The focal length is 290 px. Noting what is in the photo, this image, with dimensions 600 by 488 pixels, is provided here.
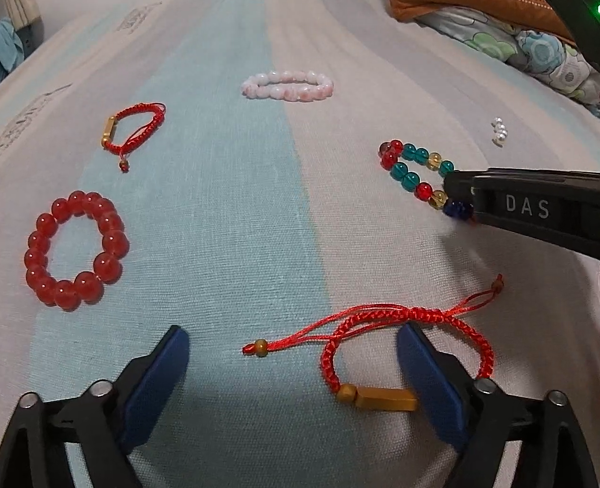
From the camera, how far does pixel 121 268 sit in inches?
4.76

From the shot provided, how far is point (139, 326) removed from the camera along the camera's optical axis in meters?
0.106

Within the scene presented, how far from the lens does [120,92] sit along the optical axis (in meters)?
0.248

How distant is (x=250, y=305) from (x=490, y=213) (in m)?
0.100

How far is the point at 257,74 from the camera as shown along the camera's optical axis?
10.15 inches

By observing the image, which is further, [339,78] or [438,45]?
[438,45]

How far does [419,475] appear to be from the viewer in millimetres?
77

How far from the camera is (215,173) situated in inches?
6.27

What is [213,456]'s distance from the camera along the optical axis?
80 millimetres

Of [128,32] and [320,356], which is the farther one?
[128,32]

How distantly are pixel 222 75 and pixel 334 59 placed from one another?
0.137 m

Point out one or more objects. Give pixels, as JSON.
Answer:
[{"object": "red cord bracelet", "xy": [389, 345]}]

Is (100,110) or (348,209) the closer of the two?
(348,209)

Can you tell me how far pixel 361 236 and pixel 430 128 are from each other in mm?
134

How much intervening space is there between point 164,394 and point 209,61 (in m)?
0.347

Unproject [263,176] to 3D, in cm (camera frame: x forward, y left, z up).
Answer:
(15.8, 2.0, 3.8)

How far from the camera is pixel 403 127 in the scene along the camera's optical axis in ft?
0.660

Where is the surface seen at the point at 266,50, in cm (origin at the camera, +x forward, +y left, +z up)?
(31.6, 4.1, 25.1)
